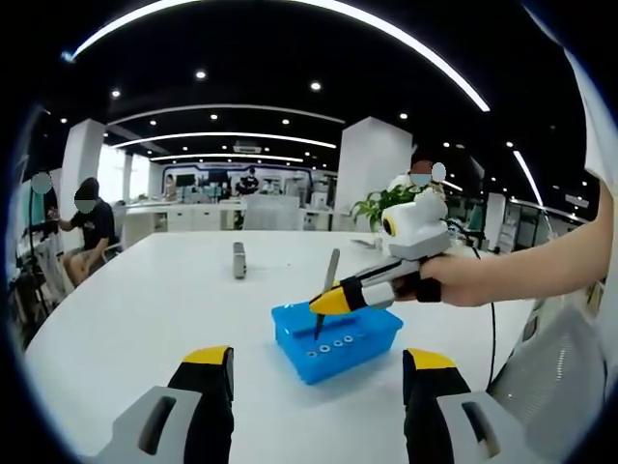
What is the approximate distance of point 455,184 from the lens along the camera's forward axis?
13.146 ft

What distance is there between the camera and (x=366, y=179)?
297.4 centimetres

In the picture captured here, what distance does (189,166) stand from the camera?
14.976 feet

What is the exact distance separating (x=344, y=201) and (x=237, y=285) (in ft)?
10.678

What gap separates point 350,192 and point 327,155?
84.97 inches

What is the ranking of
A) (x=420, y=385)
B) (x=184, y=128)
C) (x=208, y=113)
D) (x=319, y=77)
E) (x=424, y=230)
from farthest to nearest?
1. (x=184, y=128)
2. (x=208, y=113)
3. (x=319, y=77)
4. (x=424, y=230)
5. (x=420, y=385)

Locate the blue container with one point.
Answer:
[372, 336]

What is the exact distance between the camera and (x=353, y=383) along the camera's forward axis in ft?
0.729

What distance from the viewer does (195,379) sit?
6.1 centimetres

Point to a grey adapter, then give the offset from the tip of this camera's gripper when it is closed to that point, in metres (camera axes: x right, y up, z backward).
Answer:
[238, 259], offset (-0.204, 0.036, -0.362)

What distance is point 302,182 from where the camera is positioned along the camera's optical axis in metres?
4.695

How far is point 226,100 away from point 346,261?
363.0cm

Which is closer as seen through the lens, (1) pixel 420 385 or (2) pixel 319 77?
(1) pixel 420 385

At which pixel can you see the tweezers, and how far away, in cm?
[330,266], 23.4 cm

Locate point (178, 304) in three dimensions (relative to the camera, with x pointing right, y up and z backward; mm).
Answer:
(-289, -109, -333)

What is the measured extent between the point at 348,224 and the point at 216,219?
6.407ft

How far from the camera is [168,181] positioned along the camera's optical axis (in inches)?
153.92

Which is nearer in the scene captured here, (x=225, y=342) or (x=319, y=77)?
(x=225, y=342)

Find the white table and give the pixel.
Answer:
(146, 320)

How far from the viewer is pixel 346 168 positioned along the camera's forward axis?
345.0 centimetres

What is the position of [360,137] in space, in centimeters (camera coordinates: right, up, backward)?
(68.8, 190.5, -303.3)
